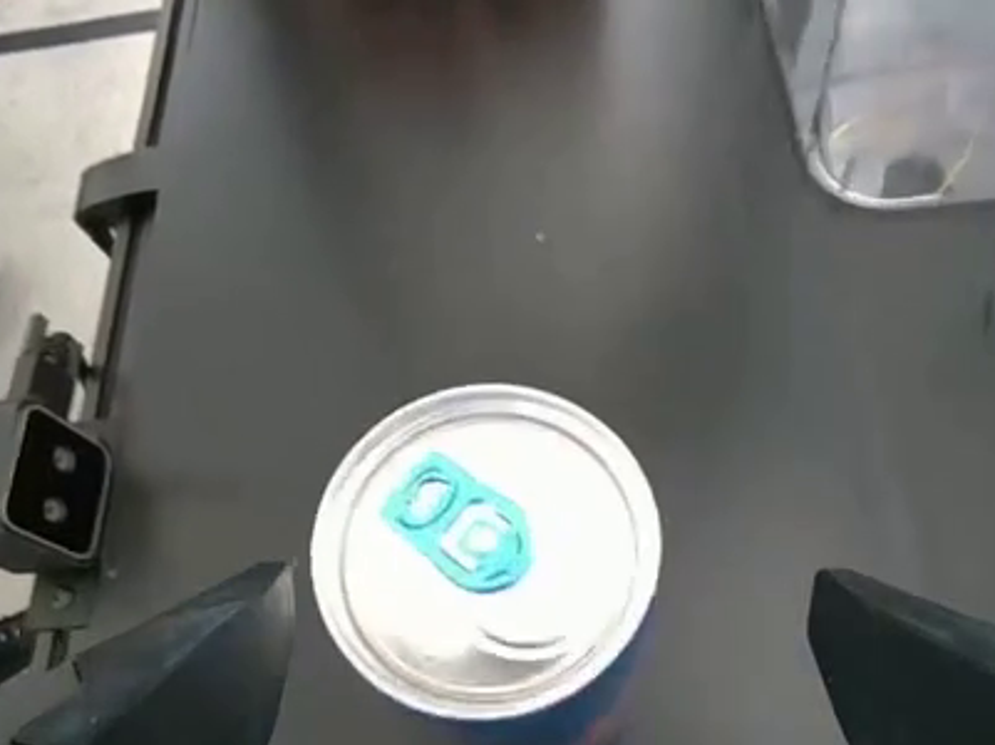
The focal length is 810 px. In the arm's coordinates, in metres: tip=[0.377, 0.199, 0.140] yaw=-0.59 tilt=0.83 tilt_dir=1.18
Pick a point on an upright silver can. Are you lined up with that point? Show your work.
Upright silver can: pixel (482, 564)
Going straight down, the gripper lands at: (566, 607)
Error right in the picture ≈ -0.012 m
Error up in the picture ≈ 0.007 m
Picture right, in the arm's axes = (cos(yaw), sin(yaw)) = (cos(-0.59), sin(-0.59)) = (0.831, -0.556)
Picture up, in the arm's axes = (-sin(yaw), cos(yaw)) = (0.556, 0.831)
Move = error right × picture right + error up × picture up = -0.012 × (0.831, -0.556) + 0.007 × (0.556, 0.831) = (-0.006, 0.012) m
New position = tip + move = (0.377, 0.199) + (-0.006, 0.012) = (0.371, 0.211) m
Length of the move = √((-0.006)² + 0.012²) = 0.013 m
Lined up (within 0.02 m)? 0.013 < 0.02, so yes
